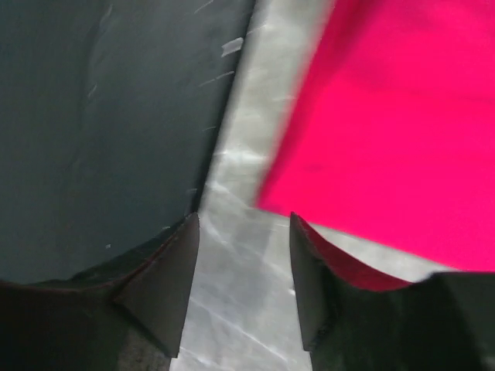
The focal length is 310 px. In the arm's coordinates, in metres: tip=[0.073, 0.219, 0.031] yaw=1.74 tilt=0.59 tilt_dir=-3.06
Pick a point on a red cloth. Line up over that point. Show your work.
Red cloth: pixel (385, 158)
Spot straight below the gripper: (242, 202)
Gap right in the picture ~ 0.079 m
Gap up in the picture ~ 0.027 m
Picture right, in the arm's axes = (cos(yaw), sin(yaw)) = (cos(1.74), sin(1.74)) = (-0.168, 0.986)
Picture up, in the arm's axes = (-sin(yaw), cos(yaw)) = (-0.986, -0.168)
Move = gap right * picture right + gap up * picture up = 0.079 * (-0.168, 0.986) + 0.027 * (-0.986, -0.168) = (-0.040, 0.073) m
New position = tip + move = (0.073, 0.219) + (-0.040, 0.073) = (0.033, 0.292) m
Distance to move = sqrt((-0.040)**2 + 0.073**2) = 0.083 m
Lined up already (within 0.02 m)? 0.083 >= 0.02, so no
